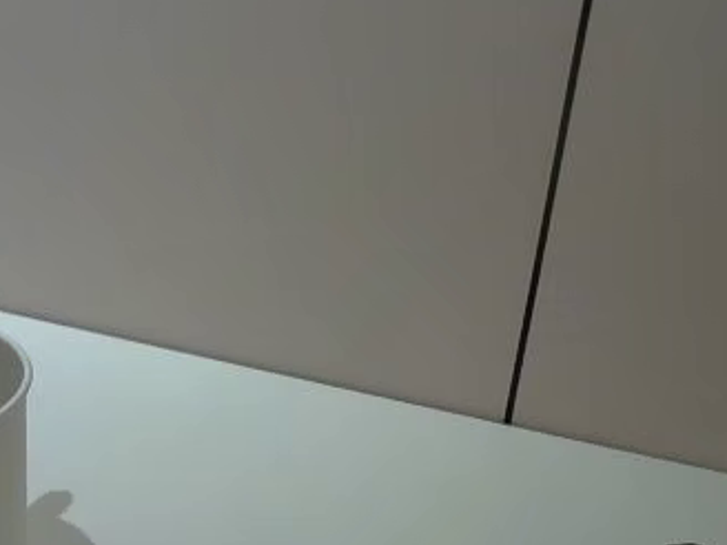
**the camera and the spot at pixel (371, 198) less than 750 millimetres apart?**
yes

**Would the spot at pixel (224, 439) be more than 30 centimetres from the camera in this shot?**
yes

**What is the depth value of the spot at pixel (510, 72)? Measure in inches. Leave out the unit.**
17.2

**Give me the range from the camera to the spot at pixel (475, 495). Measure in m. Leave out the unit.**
0.468

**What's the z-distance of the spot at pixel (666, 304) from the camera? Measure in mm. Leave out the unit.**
462

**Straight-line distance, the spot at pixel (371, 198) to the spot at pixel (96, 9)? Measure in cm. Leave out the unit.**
17.5

